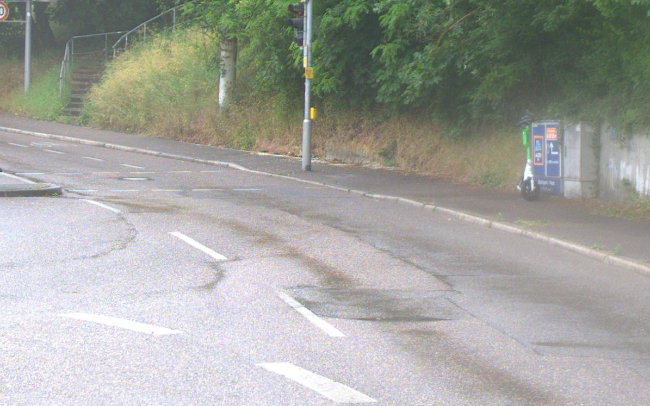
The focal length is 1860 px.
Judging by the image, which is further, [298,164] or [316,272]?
[298,164]

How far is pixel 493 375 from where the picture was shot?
1151 centimetres

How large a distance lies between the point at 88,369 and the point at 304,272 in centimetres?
629

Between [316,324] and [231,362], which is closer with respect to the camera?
[231,362]

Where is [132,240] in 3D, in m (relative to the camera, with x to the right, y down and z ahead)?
(-2.12, 0.41, 20.51)

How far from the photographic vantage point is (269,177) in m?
32.6

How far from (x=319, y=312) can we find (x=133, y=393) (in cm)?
437

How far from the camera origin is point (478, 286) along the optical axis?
654 inches

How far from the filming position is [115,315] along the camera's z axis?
14188 millimetres

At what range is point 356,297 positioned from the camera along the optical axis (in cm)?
1559

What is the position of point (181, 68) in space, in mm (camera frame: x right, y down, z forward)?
(-3480, -3247, 45312)

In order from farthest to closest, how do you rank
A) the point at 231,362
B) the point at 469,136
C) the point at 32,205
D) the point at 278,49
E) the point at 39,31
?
the point at 39,31, the point at 278,49, the point at 469,136, the point at 32,205, the point at 231,362

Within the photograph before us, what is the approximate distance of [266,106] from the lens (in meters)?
41.4

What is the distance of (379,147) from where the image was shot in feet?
117

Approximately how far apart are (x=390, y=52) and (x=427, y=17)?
3.60 ft

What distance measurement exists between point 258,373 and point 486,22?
20.0m

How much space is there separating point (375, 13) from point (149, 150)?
734 cm

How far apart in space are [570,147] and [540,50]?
1491 millimetres

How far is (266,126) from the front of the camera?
40.2 meters

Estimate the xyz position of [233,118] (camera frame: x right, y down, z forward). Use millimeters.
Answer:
(-2045, -1869, 41459)

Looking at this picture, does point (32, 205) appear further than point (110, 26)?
No

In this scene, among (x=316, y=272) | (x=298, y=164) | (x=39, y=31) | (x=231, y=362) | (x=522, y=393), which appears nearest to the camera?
(x=522, y=393)

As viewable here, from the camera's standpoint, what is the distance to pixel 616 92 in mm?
26860
